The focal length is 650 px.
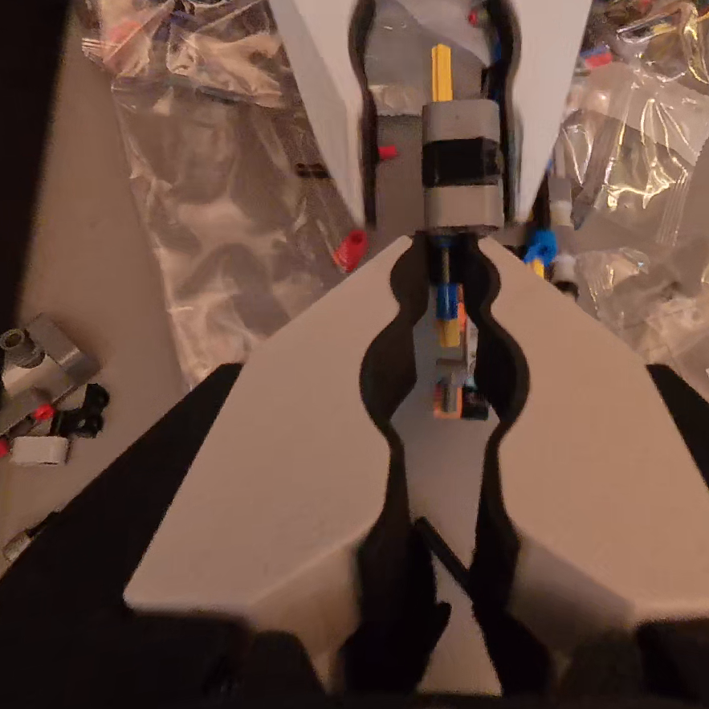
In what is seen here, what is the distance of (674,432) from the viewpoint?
7.9 centimetres

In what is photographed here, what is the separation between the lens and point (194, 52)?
9.27 inches

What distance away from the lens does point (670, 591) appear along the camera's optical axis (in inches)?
2.48

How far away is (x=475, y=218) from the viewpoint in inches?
4.72

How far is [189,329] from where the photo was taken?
0.223 m

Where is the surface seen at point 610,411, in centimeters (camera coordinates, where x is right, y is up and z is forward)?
(3.5, -0.7, 8.3)

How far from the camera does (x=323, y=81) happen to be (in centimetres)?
13.7

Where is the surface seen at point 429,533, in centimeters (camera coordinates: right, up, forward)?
(2.6, -5.5, 20.8)

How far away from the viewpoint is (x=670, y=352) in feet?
0.744

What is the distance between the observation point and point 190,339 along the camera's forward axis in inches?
8.75

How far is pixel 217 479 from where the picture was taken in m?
0.081
